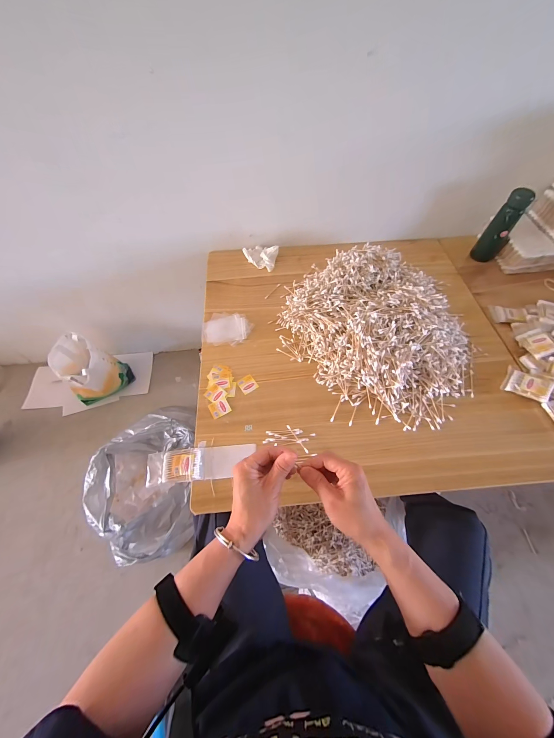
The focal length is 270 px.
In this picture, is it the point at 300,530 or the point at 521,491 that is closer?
the point at 300,530

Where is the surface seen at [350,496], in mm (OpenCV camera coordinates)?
(87, 150, 322)

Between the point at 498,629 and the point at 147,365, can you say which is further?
the point at 147,365

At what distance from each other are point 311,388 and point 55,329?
2142 millimetres

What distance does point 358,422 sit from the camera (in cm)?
62.0

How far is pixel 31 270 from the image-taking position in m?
1.692

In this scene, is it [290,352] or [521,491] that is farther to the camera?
[521,491]

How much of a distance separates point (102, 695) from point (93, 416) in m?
1.645

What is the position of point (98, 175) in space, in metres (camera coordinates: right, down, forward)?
(-0.781, -0.844, 1.188)

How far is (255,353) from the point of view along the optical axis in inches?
28.98

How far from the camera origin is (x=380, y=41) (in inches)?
30.77

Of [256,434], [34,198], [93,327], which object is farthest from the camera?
[93,327]

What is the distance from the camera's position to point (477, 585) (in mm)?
466

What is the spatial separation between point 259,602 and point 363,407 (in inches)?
16.65

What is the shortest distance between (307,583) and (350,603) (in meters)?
0.165

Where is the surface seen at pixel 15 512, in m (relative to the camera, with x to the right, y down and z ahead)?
(-1.309, 0.720, 1.361)

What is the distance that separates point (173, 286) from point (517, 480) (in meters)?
1.619

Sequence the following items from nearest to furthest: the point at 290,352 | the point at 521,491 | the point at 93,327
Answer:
the point at 290,352 < the point at 521,491 < the point at 93,327

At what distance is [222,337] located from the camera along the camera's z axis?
760mm

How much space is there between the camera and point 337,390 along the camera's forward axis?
662 millimetres

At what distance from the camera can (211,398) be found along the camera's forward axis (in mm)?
667

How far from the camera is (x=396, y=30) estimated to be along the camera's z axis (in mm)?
752

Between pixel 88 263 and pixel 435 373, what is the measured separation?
7.135ft
